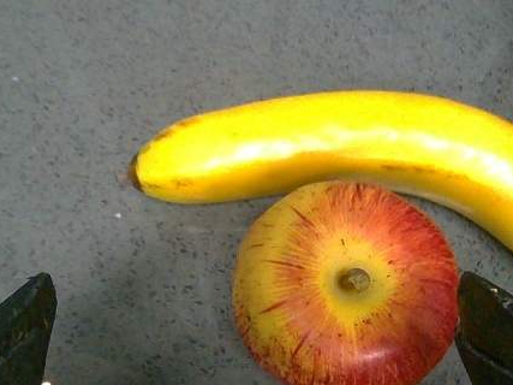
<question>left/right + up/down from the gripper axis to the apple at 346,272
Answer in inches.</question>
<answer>You'd move 1.3 inches to the right and 0.9 inches down.</answer>
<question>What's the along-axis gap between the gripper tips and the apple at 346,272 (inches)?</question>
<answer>Looks like 1.2 inches.</answer>
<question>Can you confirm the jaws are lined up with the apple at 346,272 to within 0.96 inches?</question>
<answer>nope</answer>
